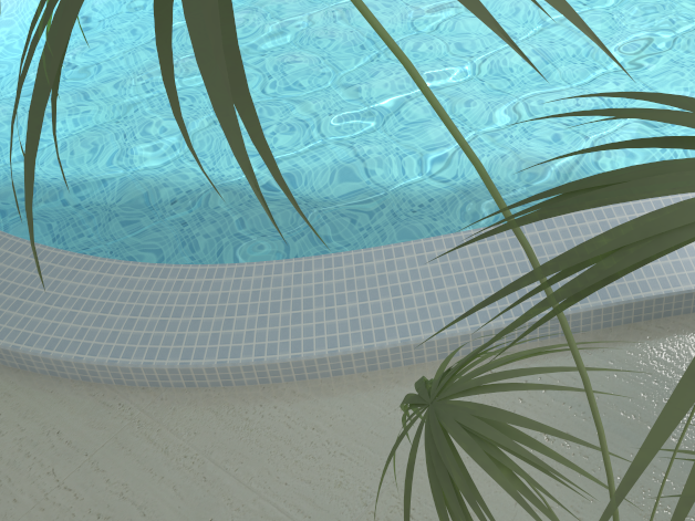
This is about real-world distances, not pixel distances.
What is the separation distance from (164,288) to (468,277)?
79cm

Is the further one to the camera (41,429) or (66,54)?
(66,54)

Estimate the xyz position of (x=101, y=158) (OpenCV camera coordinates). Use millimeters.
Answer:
(-906, -376, 3620)

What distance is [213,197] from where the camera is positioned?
3.37 m

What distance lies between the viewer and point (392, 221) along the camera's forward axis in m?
3.15

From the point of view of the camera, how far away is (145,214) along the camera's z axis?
3349mm

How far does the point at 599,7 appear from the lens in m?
3.93

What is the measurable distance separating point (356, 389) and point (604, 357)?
0.59m

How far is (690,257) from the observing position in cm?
240

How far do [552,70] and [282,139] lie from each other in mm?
1050

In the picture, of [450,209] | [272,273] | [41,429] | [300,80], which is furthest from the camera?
[300,80]

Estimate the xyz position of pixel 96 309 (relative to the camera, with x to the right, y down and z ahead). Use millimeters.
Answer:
(-644, 124, 2550)

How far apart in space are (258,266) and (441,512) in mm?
1389

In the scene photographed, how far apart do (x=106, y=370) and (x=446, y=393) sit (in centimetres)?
128

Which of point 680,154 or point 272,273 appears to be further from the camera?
point 680,154

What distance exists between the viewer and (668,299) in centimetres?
233

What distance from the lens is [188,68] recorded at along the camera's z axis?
13.1 ft

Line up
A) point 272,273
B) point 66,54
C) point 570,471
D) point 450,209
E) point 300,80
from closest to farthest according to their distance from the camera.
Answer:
point 570,471 → point 272,273 → point 450,209 → point 300,80 → point 66,54

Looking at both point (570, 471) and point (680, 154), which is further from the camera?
point (680, 154)

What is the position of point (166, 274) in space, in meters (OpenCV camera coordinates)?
(-0.48, 0.04, 2.61)

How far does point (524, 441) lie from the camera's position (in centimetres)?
128

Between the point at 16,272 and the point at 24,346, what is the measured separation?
29 centimetres

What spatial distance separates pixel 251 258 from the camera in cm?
311
